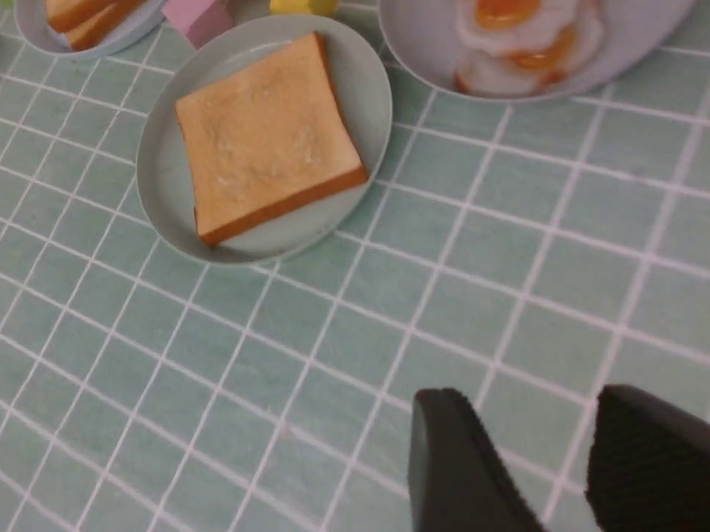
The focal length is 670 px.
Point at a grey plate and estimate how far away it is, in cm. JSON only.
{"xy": [293, 231], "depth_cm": 43.1}
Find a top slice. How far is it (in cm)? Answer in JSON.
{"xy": [270, 146], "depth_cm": 44.0}
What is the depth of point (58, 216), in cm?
53.0
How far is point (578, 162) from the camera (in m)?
0.375
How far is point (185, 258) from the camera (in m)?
0.464
